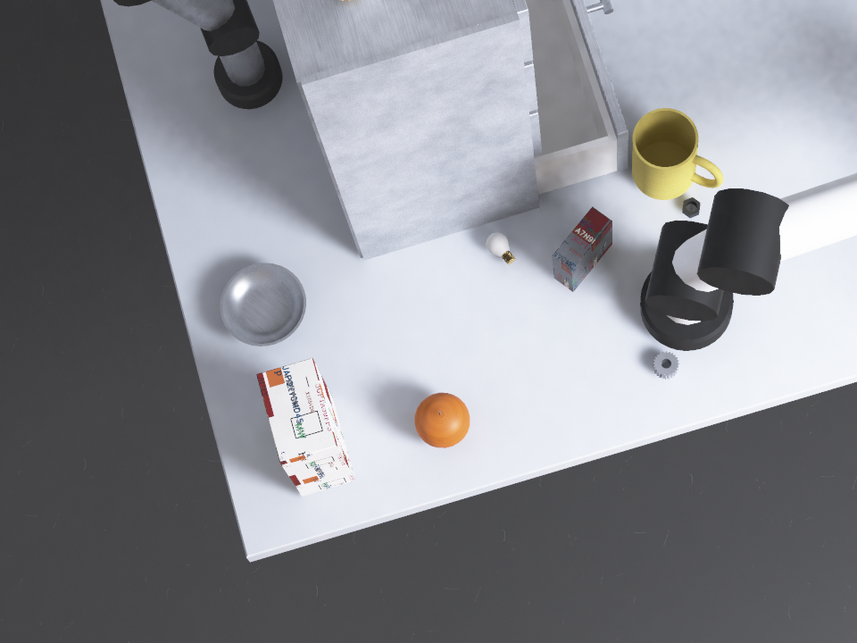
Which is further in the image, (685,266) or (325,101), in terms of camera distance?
(685,266)

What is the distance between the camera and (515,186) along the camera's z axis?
2.449m

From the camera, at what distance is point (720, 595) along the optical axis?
320.1 cm

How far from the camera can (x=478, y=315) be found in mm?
2507

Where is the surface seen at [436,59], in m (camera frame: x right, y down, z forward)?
(0.007, -0.245, 2.069)

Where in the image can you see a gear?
(668, 371)

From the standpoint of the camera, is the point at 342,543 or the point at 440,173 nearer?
the point at 440,173

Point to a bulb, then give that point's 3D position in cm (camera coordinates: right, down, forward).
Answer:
(500, 247), at (8.1, -8.3, 250.4)

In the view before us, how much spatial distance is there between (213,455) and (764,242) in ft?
4.387

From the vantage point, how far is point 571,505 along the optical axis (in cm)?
325.6

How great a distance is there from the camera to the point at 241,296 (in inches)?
99.63

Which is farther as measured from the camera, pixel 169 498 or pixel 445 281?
pixel 169 498

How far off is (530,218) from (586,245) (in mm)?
121

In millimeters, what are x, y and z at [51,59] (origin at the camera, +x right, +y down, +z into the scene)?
(-602, -418, 3530)

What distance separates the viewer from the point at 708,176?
253.1cm

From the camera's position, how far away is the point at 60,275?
3.425m

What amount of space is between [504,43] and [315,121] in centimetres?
19.9

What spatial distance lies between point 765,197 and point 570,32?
40.9 cm

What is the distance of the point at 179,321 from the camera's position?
3.388m
